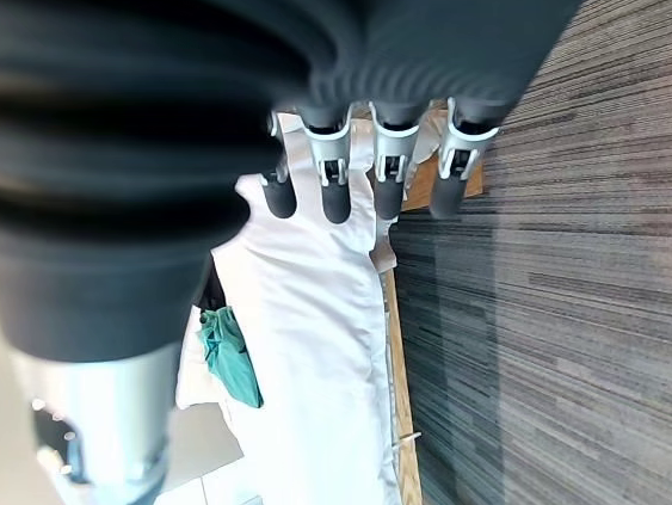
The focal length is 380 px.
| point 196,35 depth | 5.3 cm |
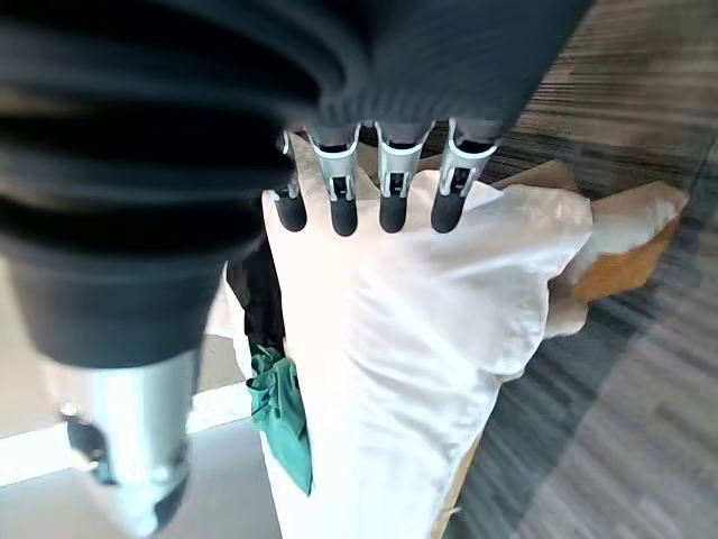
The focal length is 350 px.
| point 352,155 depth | 13.3 cm |
